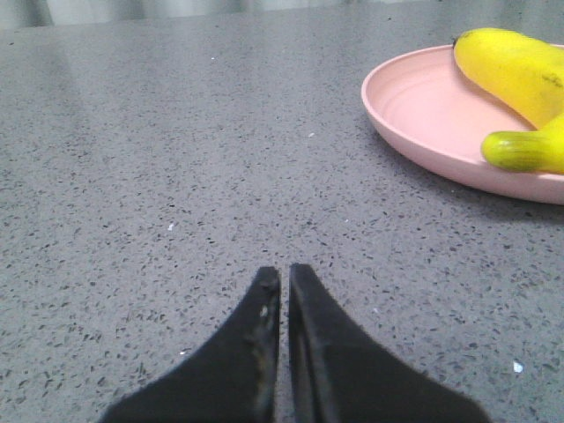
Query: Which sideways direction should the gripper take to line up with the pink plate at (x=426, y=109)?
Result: Right.
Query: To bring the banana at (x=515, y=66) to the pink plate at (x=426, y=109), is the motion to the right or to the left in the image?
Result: Left.
